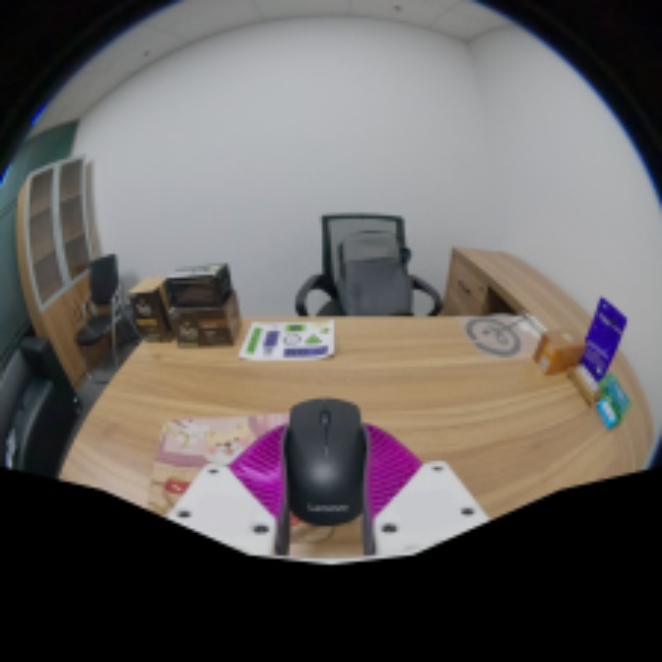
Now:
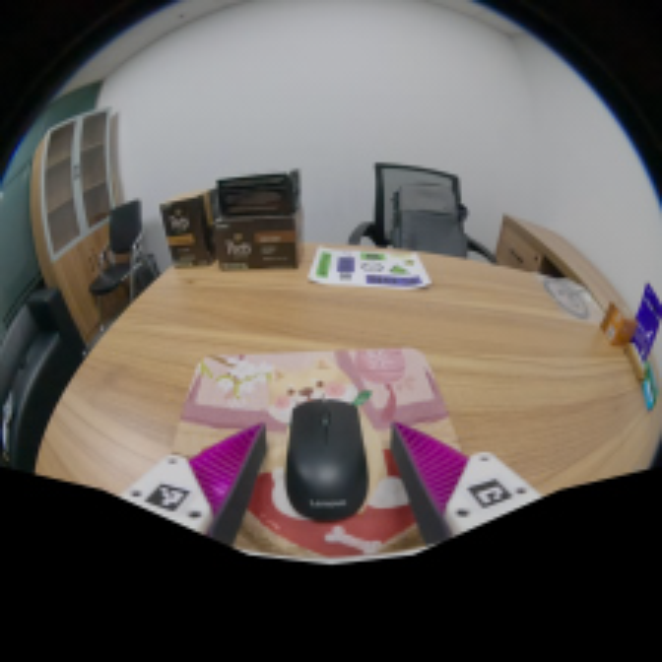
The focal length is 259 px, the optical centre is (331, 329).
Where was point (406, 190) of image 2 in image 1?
[349, 241]
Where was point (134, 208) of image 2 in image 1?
[111, 261]
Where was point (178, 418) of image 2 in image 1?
[154, 459]
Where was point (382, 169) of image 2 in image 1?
[329, 221]
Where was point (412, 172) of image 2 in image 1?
[357, 221]
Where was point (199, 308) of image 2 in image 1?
[164, 382]
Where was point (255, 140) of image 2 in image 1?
[216, 196]
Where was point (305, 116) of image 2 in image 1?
[260, 170]
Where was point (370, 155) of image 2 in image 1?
[322, 204]
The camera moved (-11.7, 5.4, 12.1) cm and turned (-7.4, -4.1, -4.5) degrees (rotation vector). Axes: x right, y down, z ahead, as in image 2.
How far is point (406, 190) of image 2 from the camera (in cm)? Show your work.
Match in image 1: (349, 241)
Lens distortion: too large to triangulate
Depth by eye ≈ 96.1 cm
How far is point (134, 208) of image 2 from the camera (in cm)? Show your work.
Match in image 1: (111, 261)
Lens distortion: too large to triangulate
Depth by eye ≈ 124.7 cm
